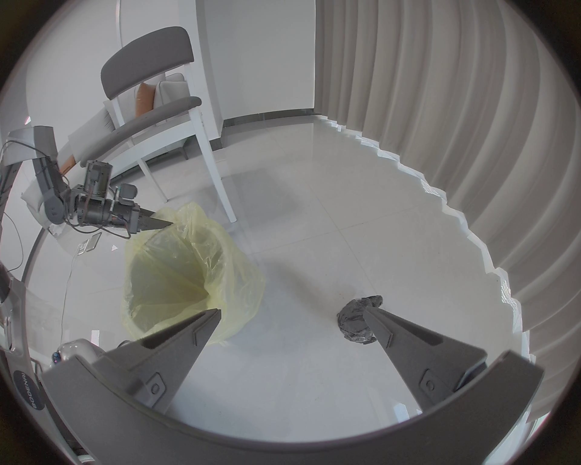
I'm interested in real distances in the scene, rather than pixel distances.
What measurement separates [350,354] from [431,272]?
40.0cm

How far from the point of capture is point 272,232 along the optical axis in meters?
0.565

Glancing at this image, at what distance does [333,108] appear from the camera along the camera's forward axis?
135.6 centimetres

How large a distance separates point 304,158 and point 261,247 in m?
0.685

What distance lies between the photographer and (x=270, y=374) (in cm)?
29.8

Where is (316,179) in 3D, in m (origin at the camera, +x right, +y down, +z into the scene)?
(0.135, -0.273, 0.770)

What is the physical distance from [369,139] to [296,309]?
4.496ft

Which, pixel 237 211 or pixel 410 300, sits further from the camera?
pixel 237 211

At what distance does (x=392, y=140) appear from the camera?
0.883 meters

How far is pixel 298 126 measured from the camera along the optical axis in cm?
141.5

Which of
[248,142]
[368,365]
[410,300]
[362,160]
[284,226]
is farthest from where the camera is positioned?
[248,142]

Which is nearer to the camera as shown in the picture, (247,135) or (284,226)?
(284,226)

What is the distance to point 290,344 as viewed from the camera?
34.3cm

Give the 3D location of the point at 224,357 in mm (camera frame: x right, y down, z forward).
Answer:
(-169, 319, 320)

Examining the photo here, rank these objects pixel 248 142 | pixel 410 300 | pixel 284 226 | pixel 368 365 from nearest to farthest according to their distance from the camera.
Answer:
pixel 368 365 → pixel 410 300 → pixel 284 226 → pixel 248 142

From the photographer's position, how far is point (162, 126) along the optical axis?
268 mm

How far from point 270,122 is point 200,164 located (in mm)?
1090

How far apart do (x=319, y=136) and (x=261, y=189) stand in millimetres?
868

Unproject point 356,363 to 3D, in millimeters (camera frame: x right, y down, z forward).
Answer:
(165, 324, 301)

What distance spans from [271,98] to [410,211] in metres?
1.846

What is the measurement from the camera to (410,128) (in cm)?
70.3

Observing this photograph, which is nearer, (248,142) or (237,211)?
(237,211)

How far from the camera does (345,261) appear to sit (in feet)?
1.586
